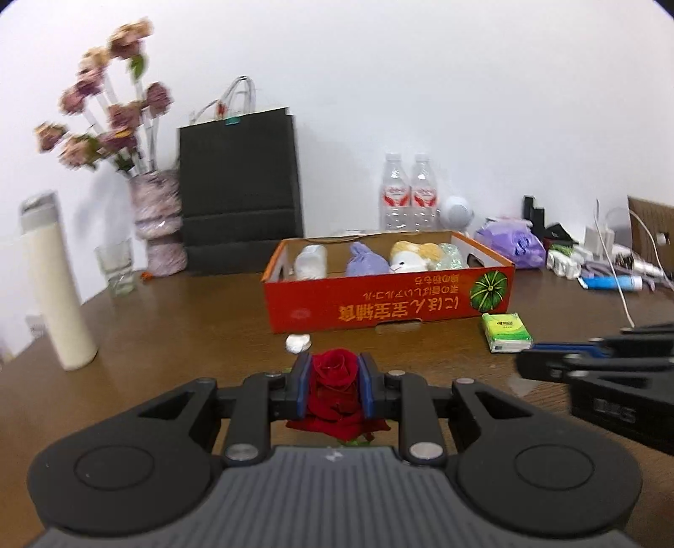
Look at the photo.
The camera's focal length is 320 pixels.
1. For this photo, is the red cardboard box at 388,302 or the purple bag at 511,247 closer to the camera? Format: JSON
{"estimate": "red cardboard box"}
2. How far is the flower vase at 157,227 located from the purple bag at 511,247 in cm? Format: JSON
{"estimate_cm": 74}
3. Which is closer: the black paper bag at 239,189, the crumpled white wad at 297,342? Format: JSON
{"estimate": "crumpled white wad"}
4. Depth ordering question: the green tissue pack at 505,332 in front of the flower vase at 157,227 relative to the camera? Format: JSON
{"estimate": true}
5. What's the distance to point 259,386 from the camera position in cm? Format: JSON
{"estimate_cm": 9}
